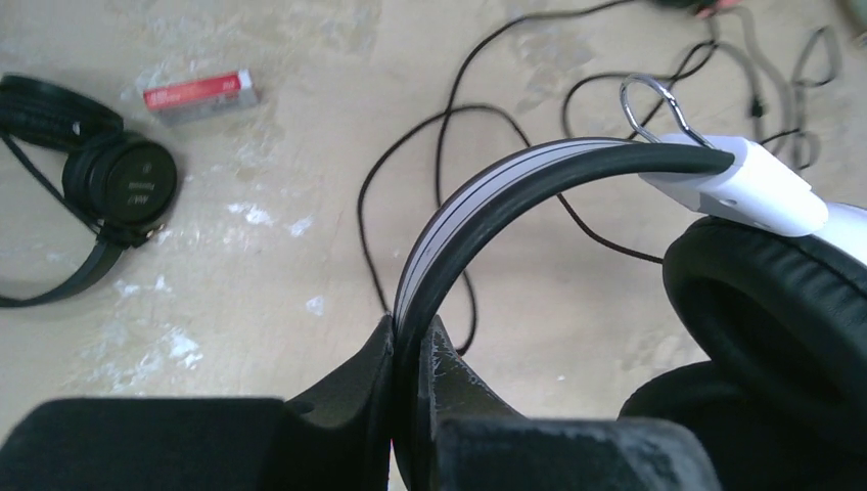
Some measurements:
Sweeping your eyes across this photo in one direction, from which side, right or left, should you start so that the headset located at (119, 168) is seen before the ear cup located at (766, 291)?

Left

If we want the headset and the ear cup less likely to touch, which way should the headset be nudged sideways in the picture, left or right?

Left

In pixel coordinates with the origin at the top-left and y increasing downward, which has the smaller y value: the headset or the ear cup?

The headset

